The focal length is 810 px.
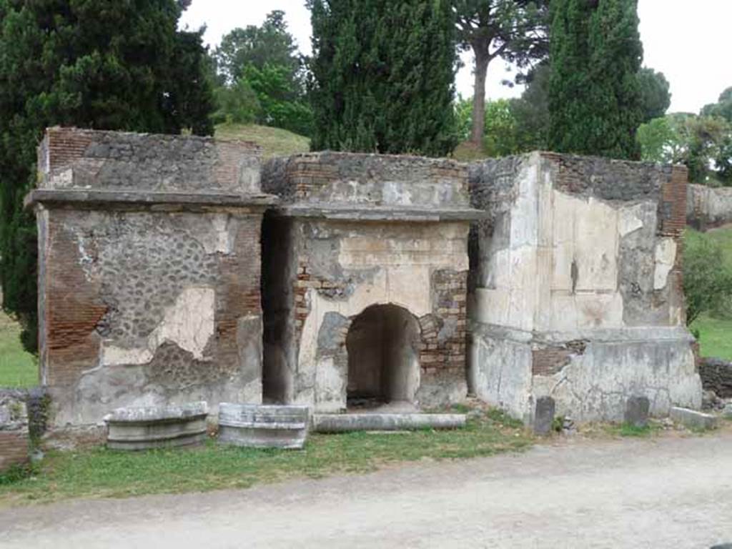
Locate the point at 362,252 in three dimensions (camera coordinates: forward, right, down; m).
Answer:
(11.81, -0.05, -0.32)

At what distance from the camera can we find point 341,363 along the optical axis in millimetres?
11750

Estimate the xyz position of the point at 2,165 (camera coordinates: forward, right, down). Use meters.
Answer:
(14.70, -6.63, -1.99)

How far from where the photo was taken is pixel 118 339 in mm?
10594

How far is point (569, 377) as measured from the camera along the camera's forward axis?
11594mm

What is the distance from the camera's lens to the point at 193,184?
36.0 ft

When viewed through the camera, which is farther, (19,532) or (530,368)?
(530,368)

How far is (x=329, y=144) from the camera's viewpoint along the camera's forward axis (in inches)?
805

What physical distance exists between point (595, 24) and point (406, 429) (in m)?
15.4

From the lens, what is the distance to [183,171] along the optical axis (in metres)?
10.9

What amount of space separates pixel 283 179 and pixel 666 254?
19.5 ft

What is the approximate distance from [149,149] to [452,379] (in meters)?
5.58

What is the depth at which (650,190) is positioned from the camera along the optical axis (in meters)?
12.2

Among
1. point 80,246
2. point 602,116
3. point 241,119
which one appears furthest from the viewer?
point 241,119

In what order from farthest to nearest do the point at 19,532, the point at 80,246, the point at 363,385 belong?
the point at 363,385 > the point at 80,246 > the point at 19,532

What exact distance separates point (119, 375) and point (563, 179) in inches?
265

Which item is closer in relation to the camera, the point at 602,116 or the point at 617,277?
the point at 617,277

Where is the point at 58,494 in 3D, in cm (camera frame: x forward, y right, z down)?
(823, -313, 224)

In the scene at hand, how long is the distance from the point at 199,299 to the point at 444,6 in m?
12.8

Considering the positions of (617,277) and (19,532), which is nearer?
(19,532)

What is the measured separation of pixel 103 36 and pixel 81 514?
33.0 feet

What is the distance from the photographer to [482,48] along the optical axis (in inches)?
1248

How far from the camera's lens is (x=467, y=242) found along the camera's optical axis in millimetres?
13086
